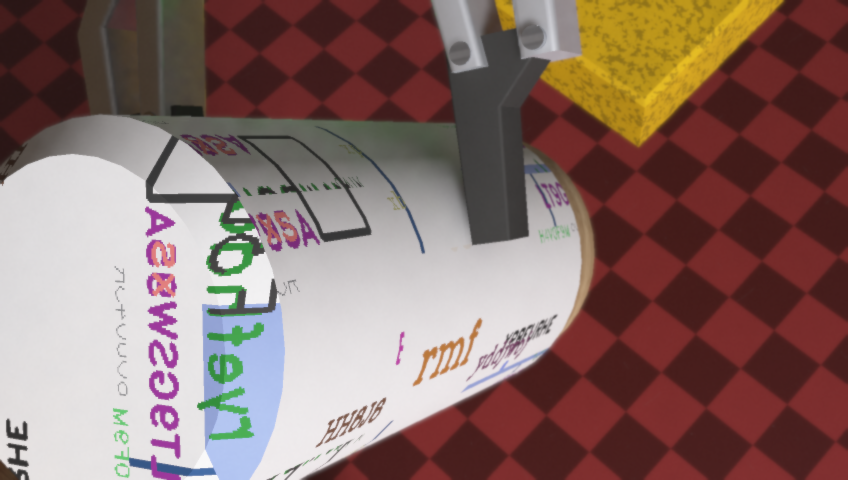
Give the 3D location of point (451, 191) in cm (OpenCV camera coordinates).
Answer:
(0.5, -1.0, 21.9)

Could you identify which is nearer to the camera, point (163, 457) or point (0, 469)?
point (163, 457)

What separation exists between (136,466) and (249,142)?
5.3cm

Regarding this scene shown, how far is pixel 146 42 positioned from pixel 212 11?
1.233 m

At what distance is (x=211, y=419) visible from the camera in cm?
15.8

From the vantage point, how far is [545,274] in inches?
9.79

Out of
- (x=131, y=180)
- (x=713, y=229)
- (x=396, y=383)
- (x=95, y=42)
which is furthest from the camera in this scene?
(x=713, y=229)

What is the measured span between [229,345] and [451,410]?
101.6 cm

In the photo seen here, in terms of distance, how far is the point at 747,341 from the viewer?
45.78 inches

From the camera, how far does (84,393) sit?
0.553ft

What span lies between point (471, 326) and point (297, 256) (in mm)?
61

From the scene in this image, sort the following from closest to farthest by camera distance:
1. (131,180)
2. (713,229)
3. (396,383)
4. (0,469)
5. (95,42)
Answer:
(131,180) → (396,383) → (0,469) → (95,42) → (713,229)

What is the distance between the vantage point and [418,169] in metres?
0.214

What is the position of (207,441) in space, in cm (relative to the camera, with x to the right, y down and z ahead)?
(-3.1, 2.9, 15.8)

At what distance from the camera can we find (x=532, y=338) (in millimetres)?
254

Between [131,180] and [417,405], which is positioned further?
[417,405]

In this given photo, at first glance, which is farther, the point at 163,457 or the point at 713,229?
the point at 713,229

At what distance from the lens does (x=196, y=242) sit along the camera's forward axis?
0.156 metres

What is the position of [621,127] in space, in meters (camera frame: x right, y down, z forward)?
(0.073, -0.042, 0.408)

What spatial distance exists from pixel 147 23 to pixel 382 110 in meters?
1.099

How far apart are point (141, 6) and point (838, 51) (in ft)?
4.017

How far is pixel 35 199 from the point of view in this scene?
170mm

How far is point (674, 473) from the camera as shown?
43.54 inches
